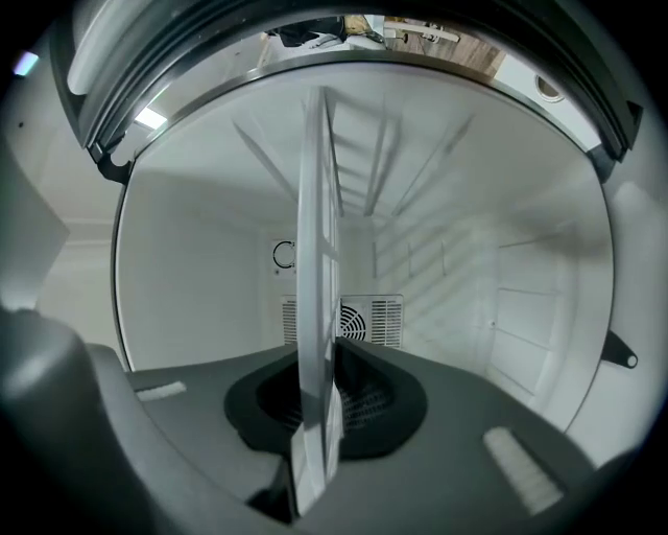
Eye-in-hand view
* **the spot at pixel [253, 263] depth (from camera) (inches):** 9.5
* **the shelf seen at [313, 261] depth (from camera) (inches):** 2.6
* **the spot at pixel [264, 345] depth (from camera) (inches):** 9.7
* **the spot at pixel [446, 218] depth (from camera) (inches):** 8.4
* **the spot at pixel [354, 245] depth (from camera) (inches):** 9.7
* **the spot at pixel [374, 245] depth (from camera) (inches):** 9.6
